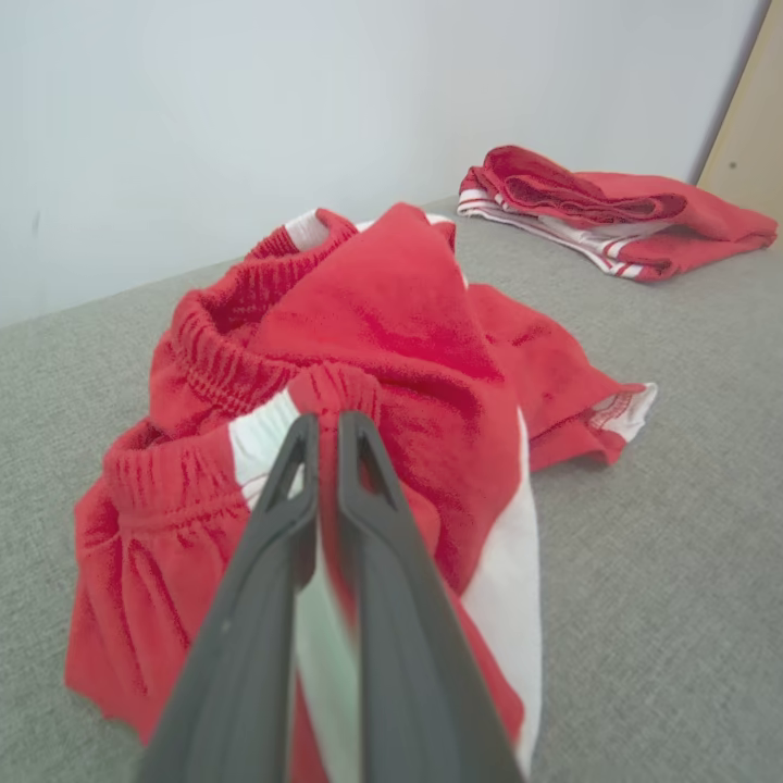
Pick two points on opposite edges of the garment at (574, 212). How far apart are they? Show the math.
Actual span ≈ 22.1 cm
Edge pixels: (460, 189), (752, 250)
Apparent span = √((752 - 460)² + (250 - 189)²) = 298 px
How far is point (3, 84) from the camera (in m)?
0.347
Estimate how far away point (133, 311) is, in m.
0.273
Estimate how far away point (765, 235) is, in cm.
40.1
